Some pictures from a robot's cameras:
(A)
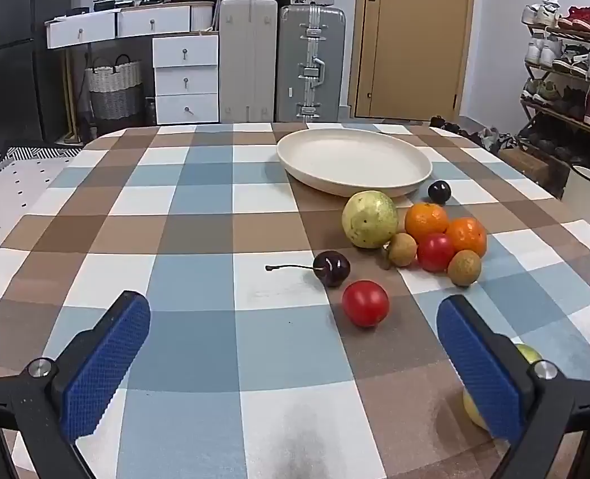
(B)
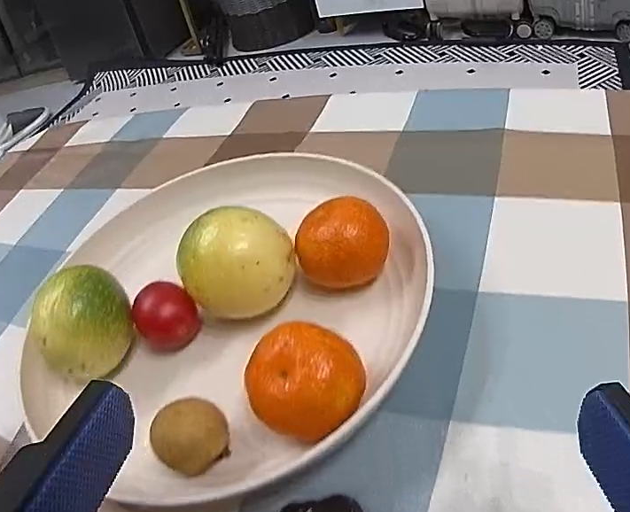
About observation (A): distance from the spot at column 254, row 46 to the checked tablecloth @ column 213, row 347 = 1719 millimetres
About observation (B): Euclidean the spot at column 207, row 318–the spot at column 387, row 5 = 1548 millimetres
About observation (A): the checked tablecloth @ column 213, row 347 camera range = 208 millimetres
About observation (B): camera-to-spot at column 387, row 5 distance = 1546 millimetres
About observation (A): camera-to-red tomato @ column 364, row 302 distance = 215 millimetres
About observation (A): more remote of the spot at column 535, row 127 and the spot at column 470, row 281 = the spot at column 535, row 127
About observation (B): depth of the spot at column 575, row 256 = 221 millimetres
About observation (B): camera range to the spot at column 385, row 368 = 194 millimetres
